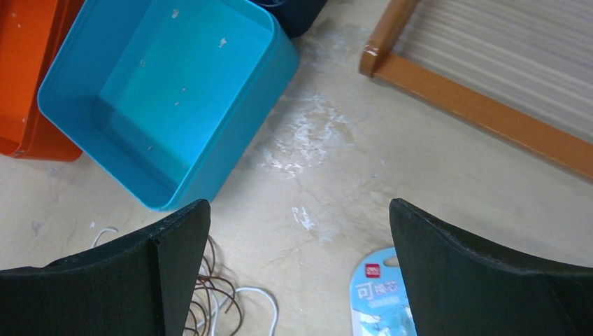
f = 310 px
> Can you tell me the distance from the gripper's fingers to the teal bin at column 171, row 71? Roughly is fine.
About 240 mm.
